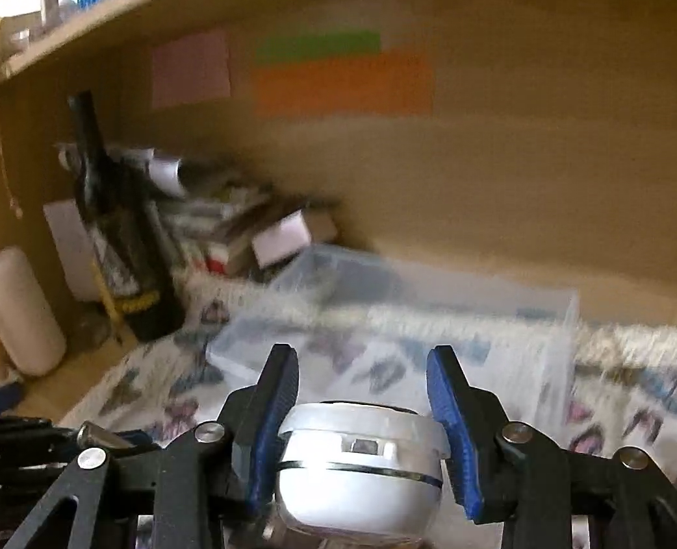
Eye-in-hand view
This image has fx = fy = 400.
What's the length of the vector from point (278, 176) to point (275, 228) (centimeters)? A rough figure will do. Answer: 9 cm
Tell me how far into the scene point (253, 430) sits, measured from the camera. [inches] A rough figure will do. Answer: 3 in
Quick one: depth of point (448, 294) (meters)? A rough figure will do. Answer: 0.35 m
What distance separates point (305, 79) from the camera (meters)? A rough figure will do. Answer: 0.39 m
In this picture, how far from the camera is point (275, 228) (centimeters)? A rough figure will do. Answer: 42 cm
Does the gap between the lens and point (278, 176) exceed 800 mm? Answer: no
